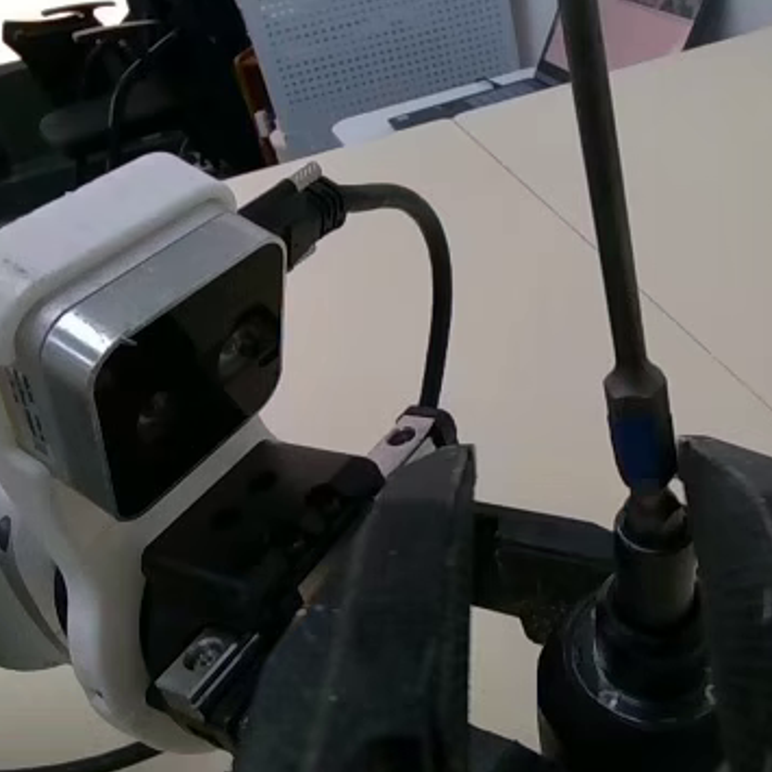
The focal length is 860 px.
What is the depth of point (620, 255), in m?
0.10
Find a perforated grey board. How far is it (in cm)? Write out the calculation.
Position in the image: (351, 11)
Edges: (260, 57), (508, 1)
Span in pixels = sqrt((508 - 260)^2 + (57 - 1)^2) = 254 px
Real span: about 42.0 cm
Depth = focal length * real span / span in pixels = 860 * 42.0 / 254 = 142.2 cm
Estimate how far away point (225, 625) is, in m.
0.15
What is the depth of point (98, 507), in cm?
15.1
